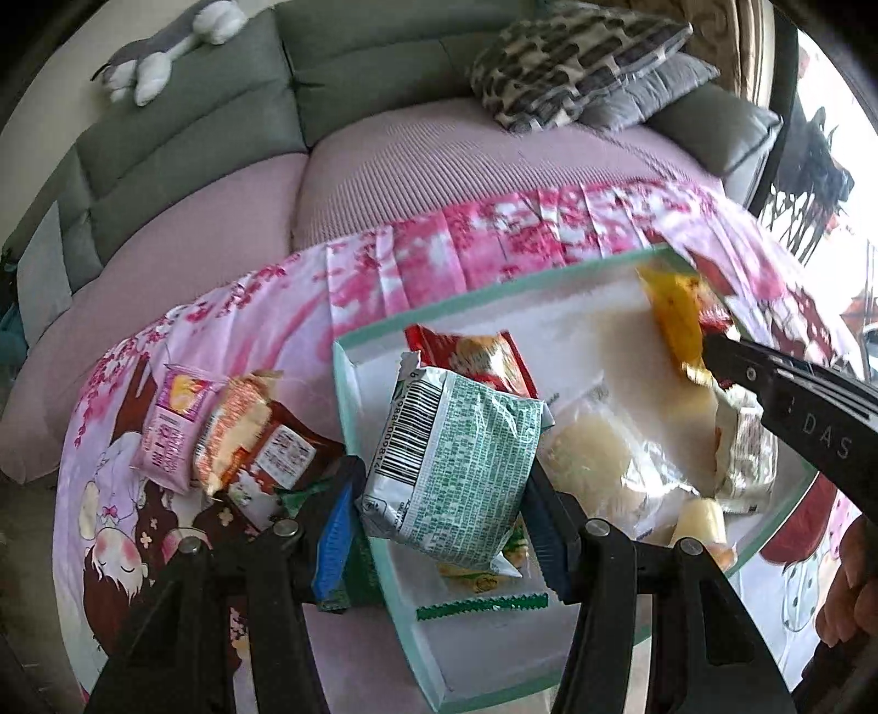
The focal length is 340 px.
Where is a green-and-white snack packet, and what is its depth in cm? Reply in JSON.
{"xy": [449, 469], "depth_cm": 10.0}
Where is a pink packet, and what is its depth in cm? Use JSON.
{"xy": [187, 395], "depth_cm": 21.3}
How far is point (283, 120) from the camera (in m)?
0.61
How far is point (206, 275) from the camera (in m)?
0.38
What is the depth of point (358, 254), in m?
0.31
